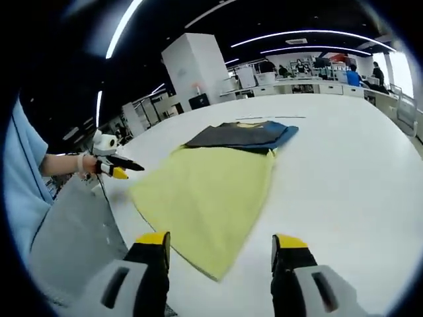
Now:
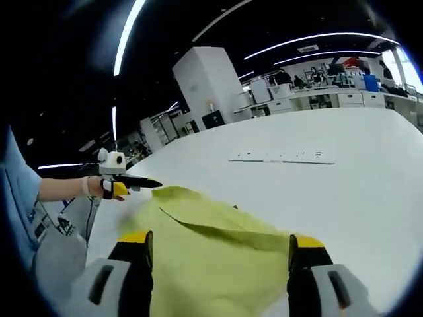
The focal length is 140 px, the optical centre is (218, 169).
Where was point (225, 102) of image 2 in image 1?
[211, 86]
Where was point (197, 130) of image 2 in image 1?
[182, 111]
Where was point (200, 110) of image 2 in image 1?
[187, 93]
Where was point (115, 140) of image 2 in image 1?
[98, 126]
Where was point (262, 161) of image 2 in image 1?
[260, 118]
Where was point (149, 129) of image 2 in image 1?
[131, 113]
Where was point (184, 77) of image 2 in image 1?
[173, 61]
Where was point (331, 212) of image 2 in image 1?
[305, 131]
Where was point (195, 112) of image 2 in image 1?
[181, 95]
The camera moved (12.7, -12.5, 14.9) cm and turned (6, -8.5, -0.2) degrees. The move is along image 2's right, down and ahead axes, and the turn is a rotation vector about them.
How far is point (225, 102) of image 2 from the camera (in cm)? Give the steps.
In image 1: (211, 86)
Lens distortion: too large to triangulate
Estimated depth: about 255.6 cm
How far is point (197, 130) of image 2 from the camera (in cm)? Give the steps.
In image 1: (182, 111)
Lens distortion: too large to triangulate
Estimated depth: about 339.6 cm
